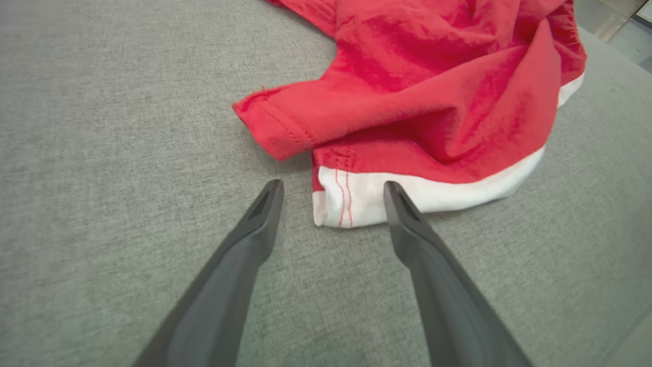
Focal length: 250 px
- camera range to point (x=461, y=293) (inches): 2.4
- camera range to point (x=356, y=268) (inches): 4.1
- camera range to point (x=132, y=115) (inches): 4.7
